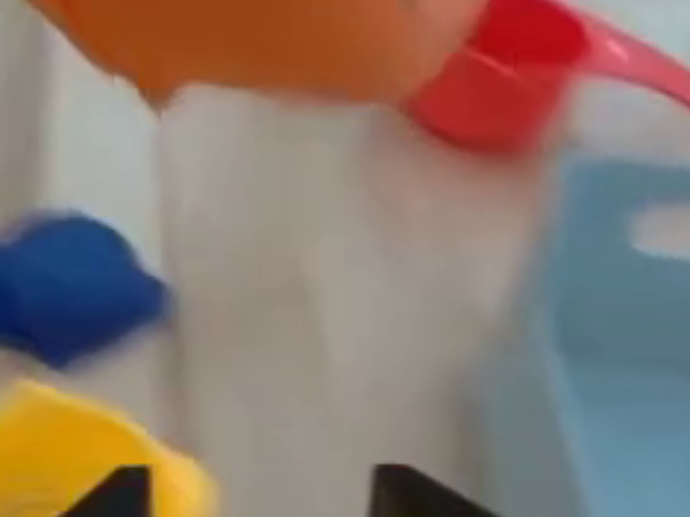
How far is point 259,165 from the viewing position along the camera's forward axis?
377 millimetres

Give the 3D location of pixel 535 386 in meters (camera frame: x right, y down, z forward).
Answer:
(0.051, 0.036, 0.273)

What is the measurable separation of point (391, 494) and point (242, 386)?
20.0 centimetres

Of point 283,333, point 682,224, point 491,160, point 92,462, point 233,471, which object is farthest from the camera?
point 491,160

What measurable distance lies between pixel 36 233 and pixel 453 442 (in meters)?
0.146

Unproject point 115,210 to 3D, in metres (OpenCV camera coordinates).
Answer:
(-0.083, -0.018, 0.337)

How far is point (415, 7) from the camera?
14.4 cm

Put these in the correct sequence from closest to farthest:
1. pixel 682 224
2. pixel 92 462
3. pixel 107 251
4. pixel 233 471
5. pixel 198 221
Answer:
1. pixel 92 462
2. pixel 233 471
3. pixel 107 251
4. pixel 198 221
5. pixel 682 224

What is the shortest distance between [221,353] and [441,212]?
122 millimetres

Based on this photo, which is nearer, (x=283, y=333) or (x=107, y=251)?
(x=107, y=251)

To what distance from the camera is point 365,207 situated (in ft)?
1.234

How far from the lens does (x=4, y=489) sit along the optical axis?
23.4 cm

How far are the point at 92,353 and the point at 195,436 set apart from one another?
0.043m

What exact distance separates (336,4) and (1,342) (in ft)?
0.615

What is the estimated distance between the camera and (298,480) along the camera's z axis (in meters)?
0.276

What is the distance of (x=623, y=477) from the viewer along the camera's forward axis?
0.311m

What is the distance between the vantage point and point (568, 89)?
40.9 cm

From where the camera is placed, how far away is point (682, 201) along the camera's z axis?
29.3 cm

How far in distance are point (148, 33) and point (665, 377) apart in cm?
26.0

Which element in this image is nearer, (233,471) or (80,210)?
(233,471)

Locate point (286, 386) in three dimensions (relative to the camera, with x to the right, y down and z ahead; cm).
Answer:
(-1.9, 4.0, 30.1)

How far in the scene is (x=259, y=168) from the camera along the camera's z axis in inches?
14.79
